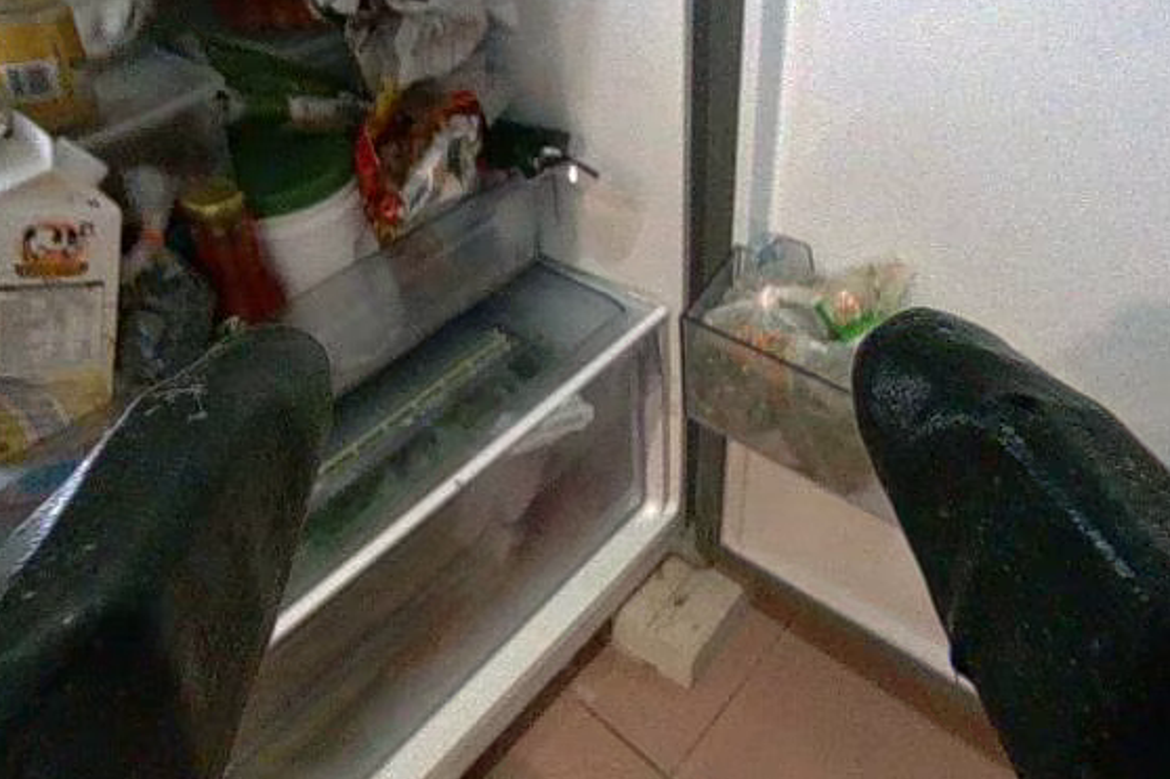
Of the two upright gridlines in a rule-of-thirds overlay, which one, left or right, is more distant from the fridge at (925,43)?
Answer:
left
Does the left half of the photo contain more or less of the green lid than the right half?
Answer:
more
